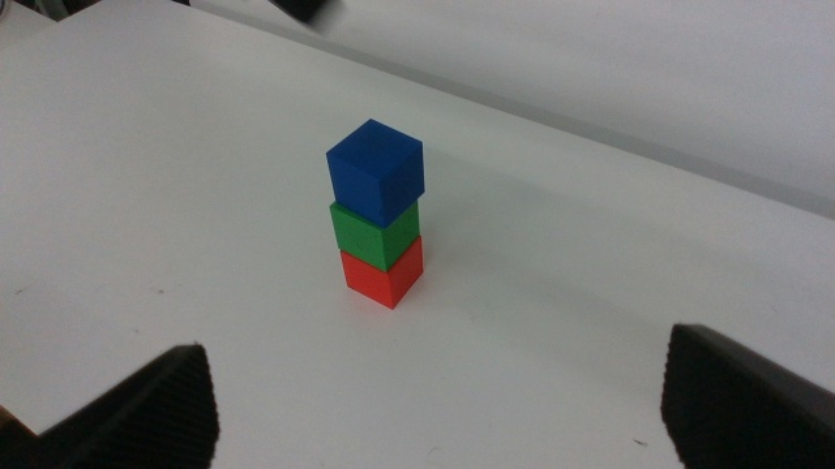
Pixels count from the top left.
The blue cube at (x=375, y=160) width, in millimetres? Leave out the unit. 76
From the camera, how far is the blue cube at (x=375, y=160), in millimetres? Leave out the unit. 416
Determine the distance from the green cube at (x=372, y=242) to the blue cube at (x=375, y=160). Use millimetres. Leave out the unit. 68
